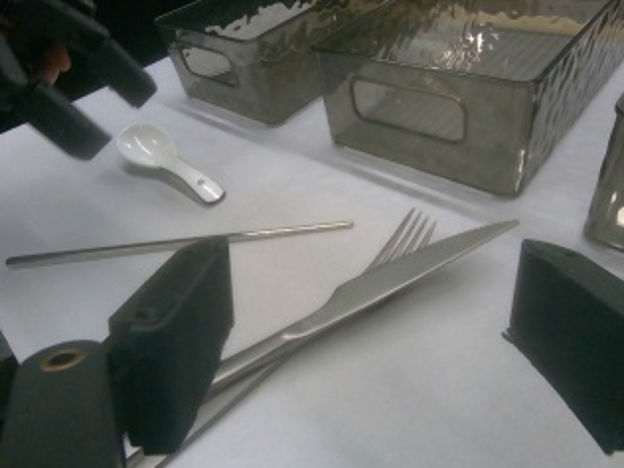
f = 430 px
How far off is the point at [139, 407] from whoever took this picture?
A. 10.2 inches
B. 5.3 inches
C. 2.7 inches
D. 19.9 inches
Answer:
C. 2.7 inches
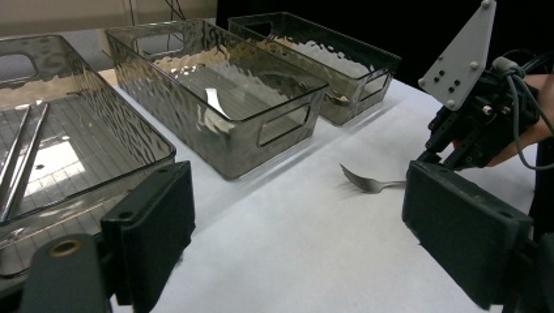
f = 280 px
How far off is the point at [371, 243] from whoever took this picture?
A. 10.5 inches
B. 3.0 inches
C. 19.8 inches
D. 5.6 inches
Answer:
A. 10.5 inches
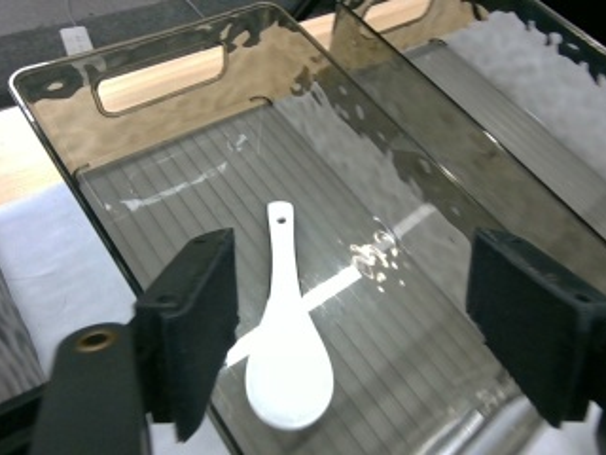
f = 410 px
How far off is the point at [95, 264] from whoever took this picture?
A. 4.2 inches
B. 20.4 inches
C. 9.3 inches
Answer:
C. 9.3 inches
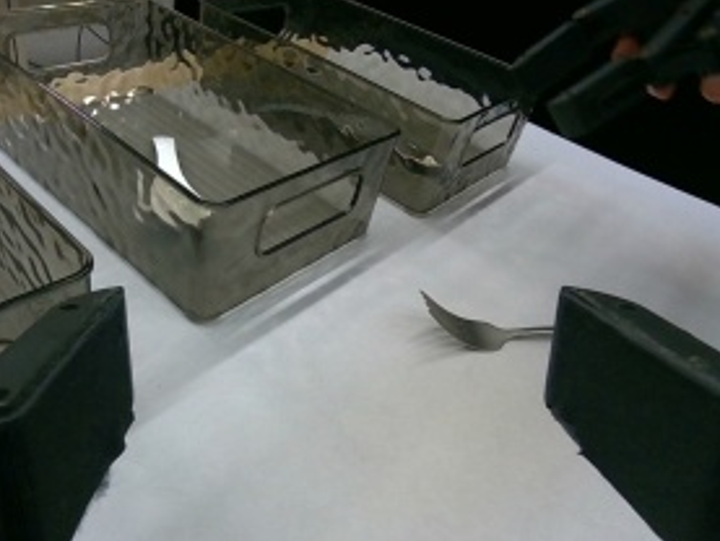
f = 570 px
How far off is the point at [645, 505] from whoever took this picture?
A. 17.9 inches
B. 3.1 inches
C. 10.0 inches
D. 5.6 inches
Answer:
B. 3.1 inches
